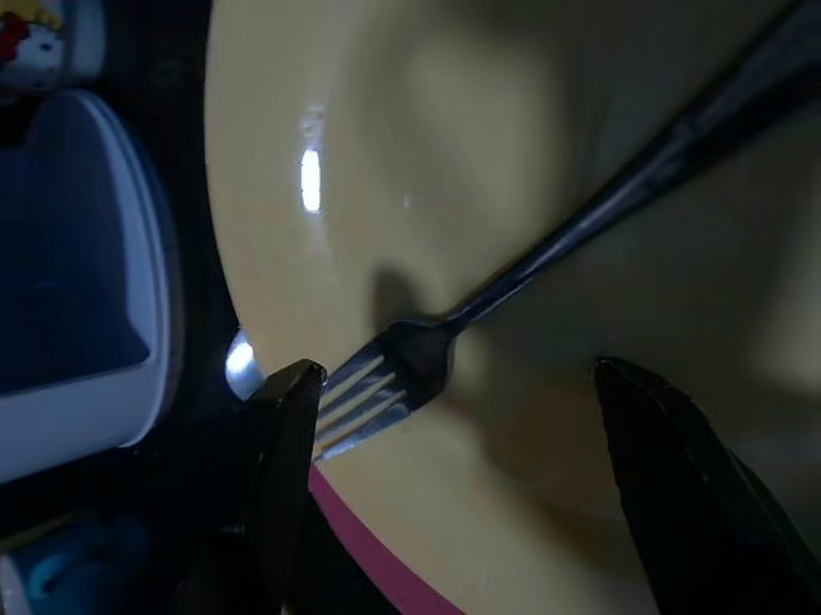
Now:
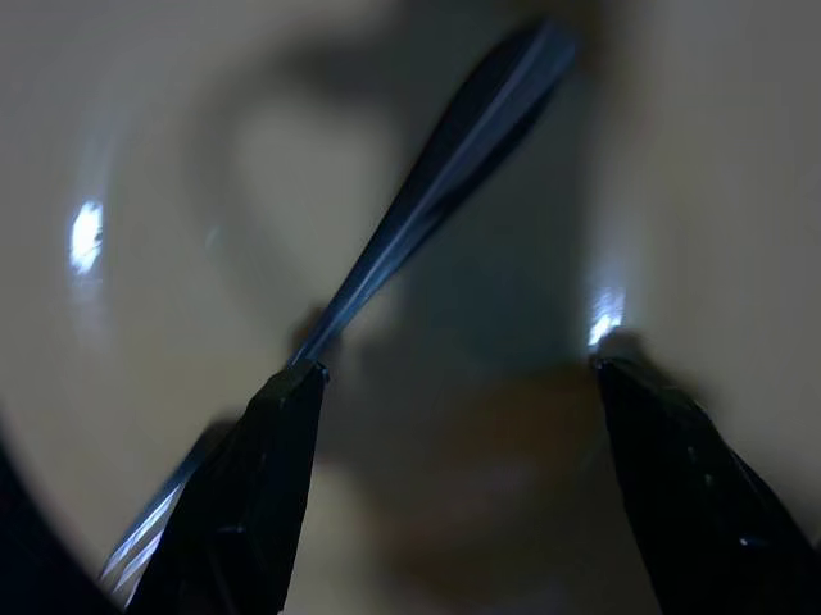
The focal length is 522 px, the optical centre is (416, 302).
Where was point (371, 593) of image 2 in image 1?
[497, 502]
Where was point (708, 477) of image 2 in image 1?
on the gripper
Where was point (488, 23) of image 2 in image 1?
out of view
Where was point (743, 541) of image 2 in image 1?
on the gripper
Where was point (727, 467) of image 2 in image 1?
on the gripper
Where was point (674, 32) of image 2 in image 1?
out of view
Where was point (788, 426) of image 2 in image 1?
out of view
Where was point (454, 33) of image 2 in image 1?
out of view
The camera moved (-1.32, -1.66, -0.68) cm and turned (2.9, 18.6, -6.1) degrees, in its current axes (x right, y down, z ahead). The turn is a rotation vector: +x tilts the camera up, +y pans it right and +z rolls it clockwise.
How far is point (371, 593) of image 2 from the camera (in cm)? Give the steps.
In image 1: (497, 502)
Lens distortion: small
With the camera's turn undone = (497, 502) rotated by (-2.9, -18.6, 6.1) degrees = (302, 534)
Shift in x = 302 - 371 = -69 px
Pixels from centre = 302 - 416 = -114 px
Depth = (focal length * move right - pixels from centre * move ahead) / shift = (522 * (-1.32) - (-114) * (-0.68)) / (-69) = (-689.04 - 77.52) / (-69) = -766.56 / (-69) = 11.1 cm
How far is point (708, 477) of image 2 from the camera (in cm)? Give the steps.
In image 1: it moves with the camera, so can't triangulate
Depth by eye ≈ 7.0 cm
